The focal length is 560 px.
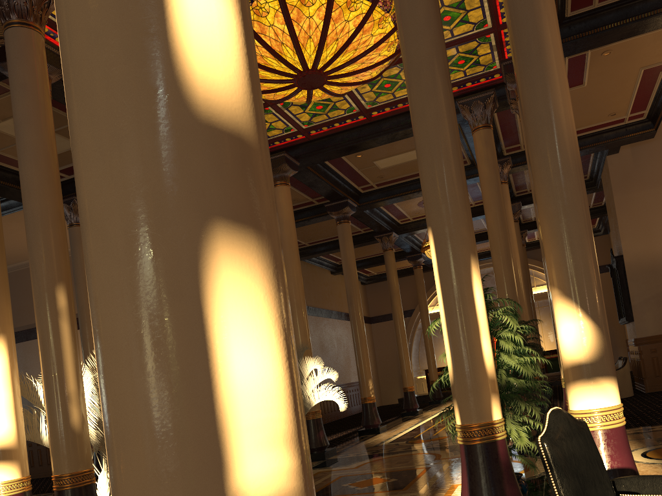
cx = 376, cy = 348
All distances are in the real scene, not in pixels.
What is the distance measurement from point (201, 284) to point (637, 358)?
14.8 metres

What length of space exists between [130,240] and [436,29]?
164 inches

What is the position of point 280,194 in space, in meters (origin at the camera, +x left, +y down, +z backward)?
(1.86, -2.96, -10.86)

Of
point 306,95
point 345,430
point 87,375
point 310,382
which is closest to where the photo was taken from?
point 87,375

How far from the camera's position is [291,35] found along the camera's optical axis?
694 centimetres

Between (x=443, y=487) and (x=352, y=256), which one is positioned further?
(x=352, y=256)

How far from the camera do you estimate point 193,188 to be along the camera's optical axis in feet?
2.95

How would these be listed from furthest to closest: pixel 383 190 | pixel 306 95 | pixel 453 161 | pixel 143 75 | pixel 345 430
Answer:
1. pixel 345 430
2. pixel 383 190
3. pixel 306 95
4. pixel 453 161
5. pixel 143 75

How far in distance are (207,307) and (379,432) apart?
1297 cm

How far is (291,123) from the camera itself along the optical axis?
10110mm

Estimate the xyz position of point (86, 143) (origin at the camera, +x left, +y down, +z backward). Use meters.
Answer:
(0.48, -0.34, -0.92)

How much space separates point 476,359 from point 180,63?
135 inches

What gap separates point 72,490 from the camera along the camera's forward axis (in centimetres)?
529

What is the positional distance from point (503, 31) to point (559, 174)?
569cm

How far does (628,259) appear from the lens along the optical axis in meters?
13.7

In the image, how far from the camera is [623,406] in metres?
11.5

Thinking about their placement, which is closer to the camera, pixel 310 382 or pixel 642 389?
pixel 310 382

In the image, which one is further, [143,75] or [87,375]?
[87,375]

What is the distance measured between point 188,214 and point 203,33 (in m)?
0.32

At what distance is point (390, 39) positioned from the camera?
301 inches

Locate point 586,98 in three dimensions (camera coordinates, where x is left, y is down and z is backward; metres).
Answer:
(-4.11, -4.95, -11.14)

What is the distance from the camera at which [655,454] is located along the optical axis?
642 cm

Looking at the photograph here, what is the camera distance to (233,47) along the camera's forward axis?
3.23ft
